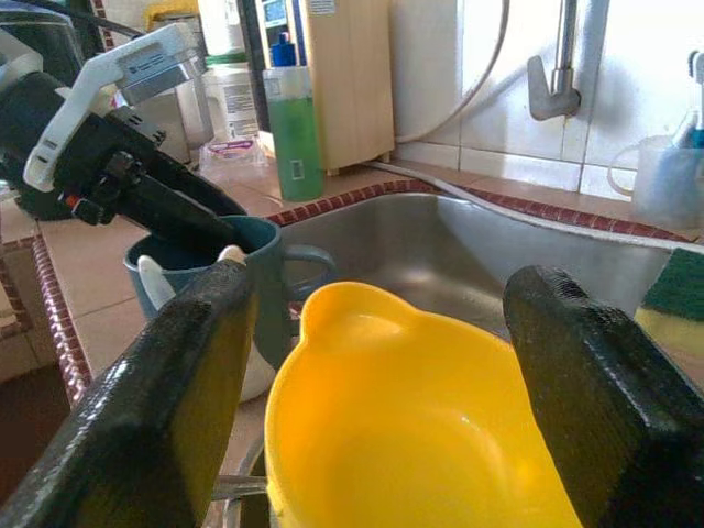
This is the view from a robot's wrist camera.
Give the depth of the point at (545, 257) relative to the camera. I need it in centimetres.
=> 51.2 centimetres.
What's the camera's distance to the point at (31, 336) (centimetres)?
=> The camera is 59.0 centimetres from the point at (31, 336).
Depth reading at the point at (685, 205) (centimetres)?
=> 41.7 centimetres from the camera.
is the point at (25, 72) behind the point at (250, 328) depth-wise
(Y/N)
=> Y
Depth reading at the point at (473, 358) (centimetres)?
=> Roughly 18.3 centimetres from the viewpoint.
